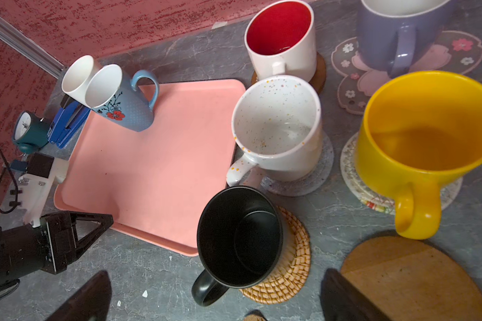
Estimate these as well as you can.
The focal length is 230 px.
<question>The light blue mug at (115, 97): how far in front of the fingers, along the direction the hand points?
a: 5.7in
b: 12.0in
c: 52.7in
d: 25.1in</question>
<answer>b</answer>
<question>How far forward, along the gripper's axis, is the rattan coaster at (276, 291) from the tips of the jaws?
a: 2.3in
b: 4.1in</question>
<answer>b</answer>
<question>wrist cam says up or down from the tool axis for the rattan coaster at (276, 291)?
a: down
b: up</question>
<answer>a</answer>
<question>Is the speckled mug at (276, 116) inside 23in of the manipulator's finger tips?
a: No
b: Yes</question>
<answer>b</answer>
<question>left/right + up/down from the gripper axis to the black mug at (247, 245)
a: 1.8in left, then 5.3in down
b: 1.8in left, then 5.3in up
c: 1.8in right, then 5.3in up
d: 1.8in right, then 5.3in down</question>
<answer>d</answer>
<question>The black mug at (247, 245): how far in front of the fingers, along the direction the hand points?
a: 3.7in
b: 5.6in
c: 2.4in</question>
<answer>b</answer>
